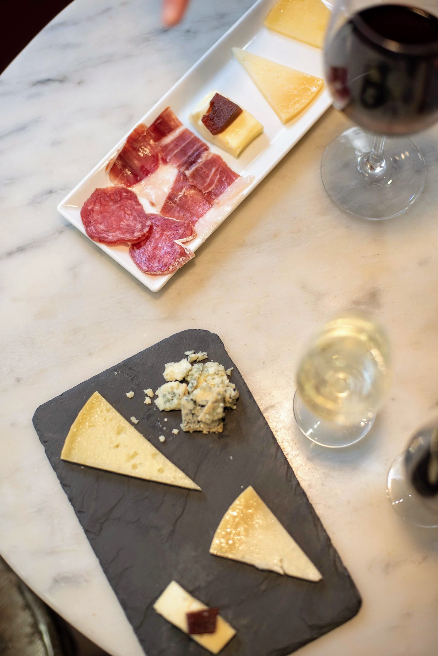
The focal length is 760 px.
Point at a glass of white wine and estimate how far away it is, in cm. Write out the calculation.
Position in the image: (342, 380)
Endpoints: (322, 445), (363, 312)
Apparent size = √((363 − 322)² + (445 − 312)²) = 139 px
Physical size ≈ 8.3 cm
Distance from the camera = focal length × physical size / apparent size = 760 × 8.3 / 139 = 45.4 cm
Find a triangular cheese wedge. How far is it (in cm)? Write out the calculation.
Position in the image: (117, 447)
Endpoints: (73, 423), (200, 488)
Apparent size = √((200 − 73)² + (488 − 423)²) = 143 px
Physical size ≈ 9.2 cm
Distance from the camera = focal length × physical size / apparent size = 760 × 9.2 / 143 = 48.9 cm
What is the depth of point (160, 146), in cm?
55.2
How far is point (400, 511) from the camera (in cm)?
46.8
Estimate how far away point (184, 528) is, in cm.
47.1
